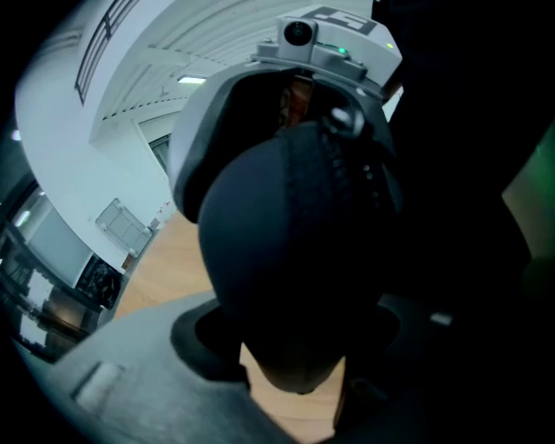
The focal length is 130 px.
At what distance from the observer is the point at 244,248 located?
0.364ft

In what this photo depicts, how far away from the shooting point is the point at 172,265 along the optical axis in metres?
0.402

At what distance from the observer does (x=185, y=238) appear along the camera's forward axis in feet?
1.649

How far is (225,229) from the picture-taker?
11.1 centimetres

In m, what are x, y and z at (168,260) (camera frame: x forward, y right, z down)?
(0.425, -0.476, 0.170)

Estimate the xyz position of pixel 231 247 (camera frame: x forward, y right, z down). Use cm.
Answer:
(11.1, -4.7, 2.5)

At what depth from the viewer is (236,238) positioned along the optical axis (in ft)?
0.364

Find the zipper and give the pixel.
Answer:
(347, 165)

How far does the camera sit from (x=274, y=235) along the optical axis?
4.38 inches

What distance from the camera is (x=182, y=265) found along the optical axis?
0.392 metres

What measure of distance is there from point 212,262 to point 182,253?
475mm

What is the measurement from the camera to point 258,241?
111 millimetres

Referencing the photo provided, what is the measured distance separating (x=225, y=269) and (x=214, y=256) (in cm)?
1.6

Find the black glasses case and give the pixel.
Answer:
(285, 252)
